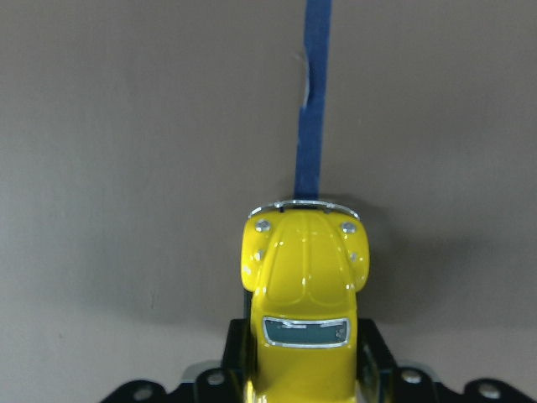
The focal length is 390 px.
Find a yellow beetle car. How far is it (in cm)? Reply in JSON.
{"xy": [304, 259], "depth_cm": 12.8}
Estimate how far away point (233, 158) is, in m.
0.16
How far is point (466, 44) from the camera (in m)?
0.15
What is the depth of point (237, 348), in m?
0.12
